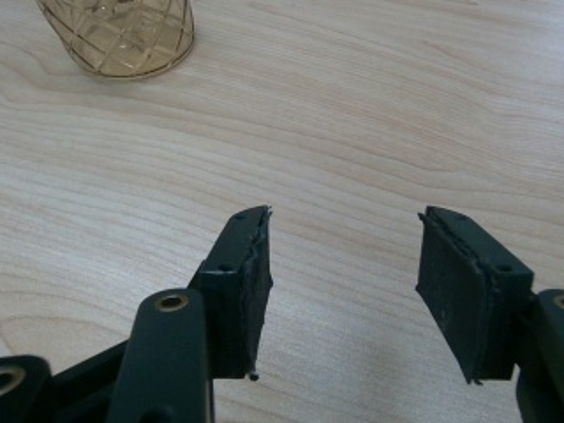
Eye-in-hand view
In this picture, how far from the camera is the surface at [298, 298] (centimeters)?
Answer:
Approximately 14.3 cm.
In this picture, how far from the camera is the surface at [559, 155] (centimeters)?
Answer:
Approximately 17.3 cm.
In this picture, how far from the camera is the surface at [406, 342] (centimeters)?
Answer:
Approximately 13.2 cm.
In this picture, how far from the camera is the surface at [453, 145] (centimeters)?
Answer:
Approximately 18.0 cm.
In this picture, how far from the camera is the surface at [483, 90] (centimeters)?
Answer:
Approximately 20.0 cm.
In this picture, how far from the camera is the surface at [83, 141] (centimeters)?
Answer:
Approximately 19.2 cm.
